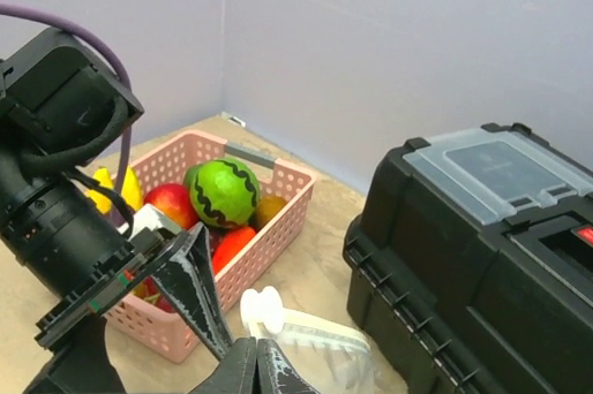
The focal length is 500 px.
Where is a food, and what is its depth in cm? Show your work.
Position in the image: (225, 188)
Edges: (189, 192), (260, 192)
Span in pixels = 260 - 189 = 71 px
True span ~ 8.1 cm
Distance from the camera = focal length * true span / span in pixels = 500 * 8.1 / 71 = 57.0 cm
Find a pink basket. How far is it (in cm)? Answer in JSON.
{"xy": [158, 327], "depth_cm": 46.5}
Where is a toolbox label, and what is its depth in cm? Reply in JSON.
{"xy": [590, 234], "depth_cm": 37.2}
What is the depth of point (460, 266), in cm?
38.1
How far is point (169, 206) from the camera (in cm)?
59.2
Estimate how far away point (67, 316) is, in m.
0.286
